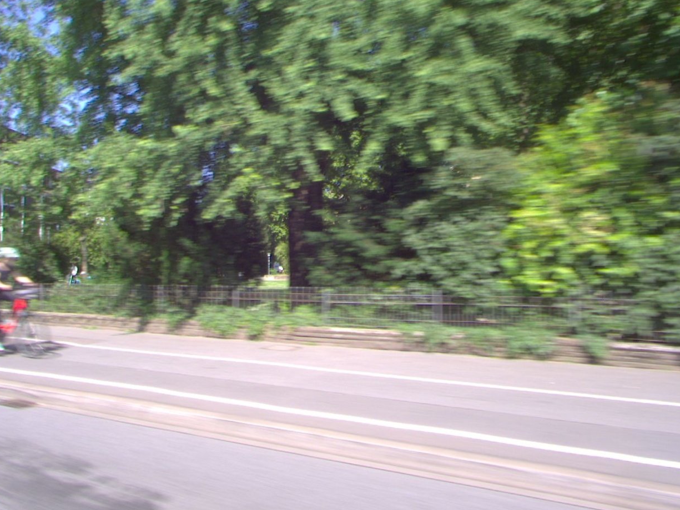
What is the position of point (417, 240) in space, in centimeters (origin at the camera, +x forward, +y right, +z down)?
(944, 130, -23)

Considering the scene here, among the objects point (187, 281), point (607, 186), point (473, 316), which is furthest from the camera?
point (187, 281)

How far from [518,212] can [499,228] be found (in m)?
0.41

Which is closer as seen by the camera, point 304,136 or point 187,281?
point 304,136

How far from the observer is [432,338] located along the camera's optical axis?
9.00m

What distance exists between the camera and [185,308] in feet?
44.3

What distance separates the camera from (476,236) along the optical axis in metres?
9.04

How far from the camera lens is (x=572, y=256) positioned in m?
8.47

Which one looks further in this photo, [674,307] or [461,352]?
[461,352]

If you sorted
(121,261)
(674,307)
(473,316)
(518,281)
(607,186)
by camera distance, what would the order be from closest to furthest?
(674,307)
(607,186)
(518,281)
(473,316)
(121,261)

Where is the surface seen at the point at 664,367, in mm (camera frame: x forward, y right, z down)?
(7783, 4327, 1451)

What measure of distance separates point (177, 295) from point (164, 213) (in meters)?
1.80

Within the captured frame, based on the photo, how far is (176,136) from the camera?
10.4 metres

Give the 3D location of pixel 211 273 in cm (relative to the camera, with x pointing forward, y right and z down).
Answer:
(1111, -267, 38)

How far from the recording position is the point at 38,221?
13658 millimetres

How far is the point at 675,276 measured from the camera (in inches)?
321

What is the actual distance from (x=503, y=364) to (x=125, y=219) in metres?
8.96

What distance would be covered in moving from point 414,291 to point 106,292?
23.9ft

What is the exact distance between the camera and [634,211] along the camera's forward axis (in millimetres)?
8070

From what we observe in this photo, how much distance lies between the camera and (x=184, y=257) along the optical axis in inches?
446

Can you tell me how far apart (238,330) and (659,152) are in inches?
296

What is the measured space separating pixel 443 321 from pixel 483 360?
137 centimetres

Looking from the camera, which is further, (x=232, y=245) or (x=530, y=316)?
(x=232, y=245)
